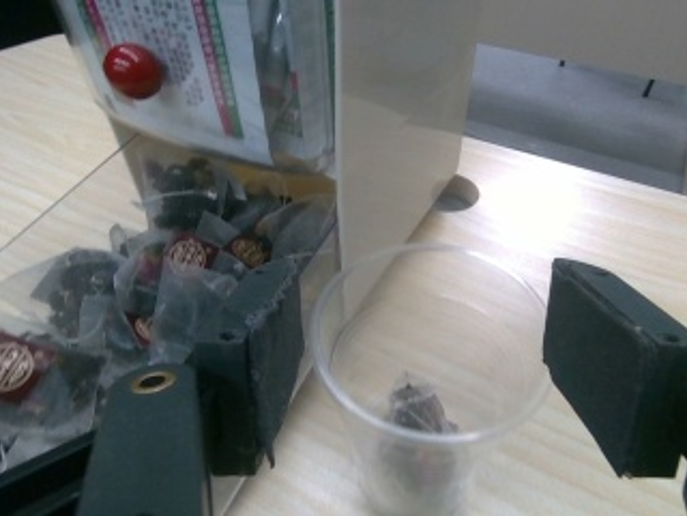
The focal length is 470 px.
What is the depth value of the spot at pixel (462, 41) in millimeters? Number only. 240
Are the camera and the spot at pixel (615, 78) separated by more than 900 millimetres? Write 1 for yes and 0 for no. 1
What's the straight distance from the spot at pixel (417, 484) over to the spot at pixel (615, 78) in millimeters? Number only. 2354
I'm wondering how far the spot at pixel (303, 211) is from the spot at pixel (462, 41). [millimeters] Number only. 126
How far does the spot at pixel (303, 211) lie from the point of view of this shot in millimeters? Number only. 213
What's the distance from my viewpoint to the spot at pixel (417, 484) in millimeters? Number only. 141
